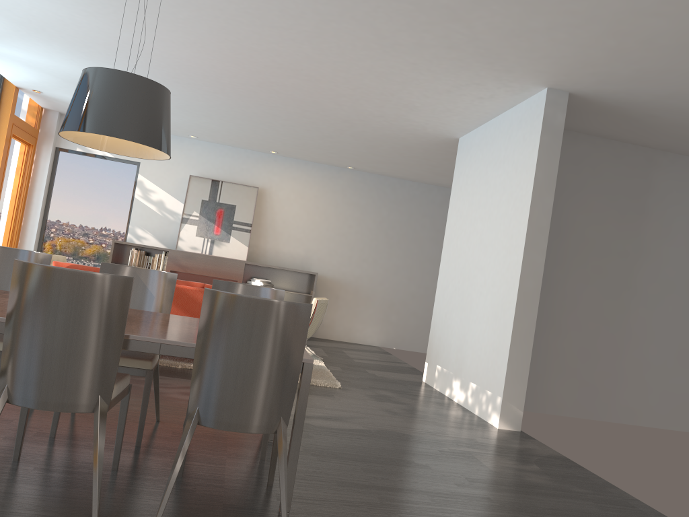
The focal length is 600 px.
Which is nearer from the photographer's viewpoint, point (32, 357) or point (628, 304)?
point (32, 357)

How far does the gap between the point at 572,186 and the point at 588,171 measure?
26cm

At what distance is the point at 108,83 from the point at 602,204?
18.3 feet

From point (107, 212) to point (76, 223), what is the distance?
54 centimetres

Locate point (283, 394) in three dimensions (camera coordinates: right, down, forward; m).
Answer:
(-0.26, 0.61, 2.59)

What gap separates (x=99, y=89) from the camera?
294cm

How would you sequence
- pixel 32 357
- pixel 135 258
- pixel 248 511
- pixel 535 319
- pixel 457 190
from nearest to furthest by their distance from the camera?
pixel 32 357 → pixel 248 511 → pixel 535 319 → pixel 457 190 → pixel 135 258

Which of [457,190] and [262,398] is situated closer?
[262,398]

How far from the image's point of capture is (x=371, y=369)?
7876 mm

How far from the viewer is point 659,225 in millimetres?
6843

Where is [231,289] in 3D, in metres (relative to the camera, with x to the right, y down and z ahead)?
(-0.76, 0.24, 3.98)

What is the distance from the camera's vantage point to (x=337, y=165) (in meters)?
10.8

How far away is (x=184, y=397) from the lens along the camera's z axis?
4648 millimetres

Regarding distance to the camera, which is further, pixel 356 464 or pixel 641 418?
pixel 641 418

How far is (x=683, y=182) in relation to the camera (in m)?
6.91

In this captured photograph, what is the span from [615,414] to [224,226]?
263 inches

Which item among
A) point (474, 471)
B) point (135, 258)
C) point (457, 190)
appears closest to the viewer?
point (474, 471)

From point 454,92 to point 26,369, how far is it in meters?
4.83

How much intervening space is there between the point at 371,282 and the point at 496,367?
557 centimetres

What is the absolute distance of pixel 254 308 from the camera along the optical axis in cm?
247

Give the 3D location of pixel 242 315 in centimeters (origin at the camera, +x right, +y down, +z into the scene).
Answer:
(-42, 26, 247)

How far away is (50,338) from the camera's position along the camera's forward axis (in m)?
2.36

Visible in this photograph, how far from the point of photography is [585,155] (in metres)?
6.70
